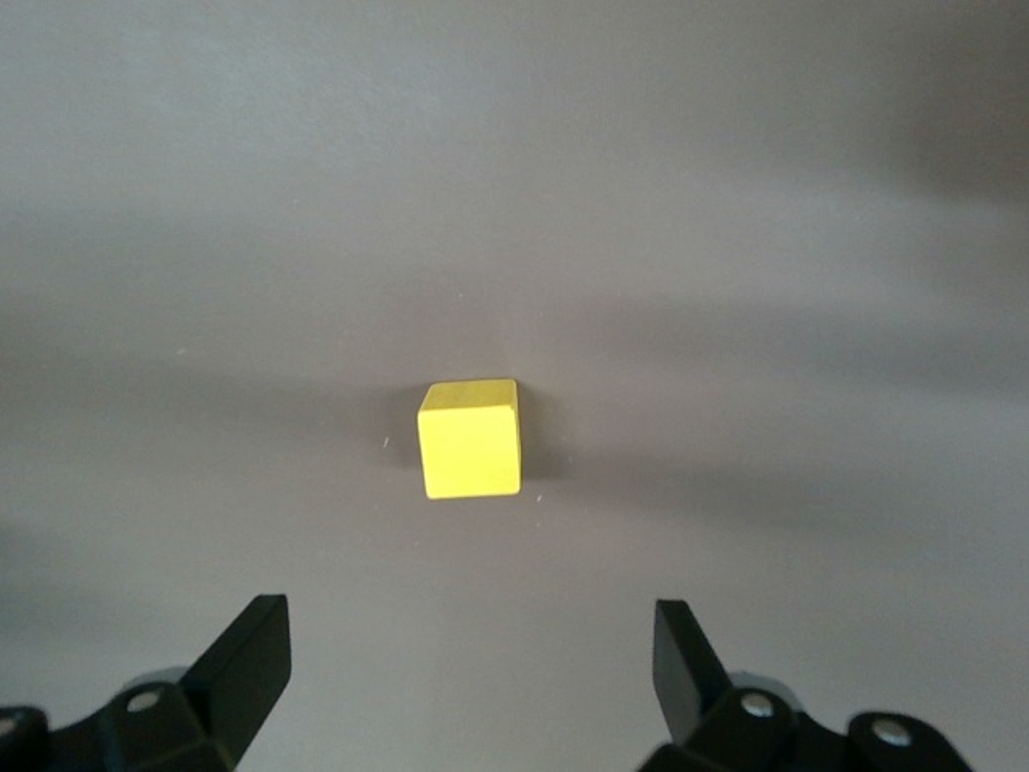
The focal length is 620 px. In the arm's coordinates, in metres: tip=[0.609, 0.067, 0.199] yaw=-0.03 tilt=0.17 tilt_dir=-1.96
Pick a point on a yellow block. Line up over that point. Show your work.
Yellow block: pixel (467, 417)
Where the gripper would land: (512, 423)
Offset right in the image ≈ -0.023 m
Offset up in the image ≈ 0.003 m
Image right, in the arm's axes = (cos(yaw), sin(yaw)) = (cos(-0.03), sin(-0.03)) = (1.000, -0.030)
Image up, in the arm's axes = (-sin(yaw), cos(yaw)) = (0.030, 1.000)
Move = offset right * image right + offset up * image up = -0.023 * (1.000, -0.030) + 0.003 * (0.030, 1.000) = (-0.023, 0.004) m
Goal = tip + move = (0.609, 0.067) + (-0.023, 0.004) = (0.586, 0.071) m
Length of the move = sqrt((-0.023)^2 + 0.004^2) = 0.023 m
Already lined up (within 0.02 m)? 0.023 >= 0.02, so no
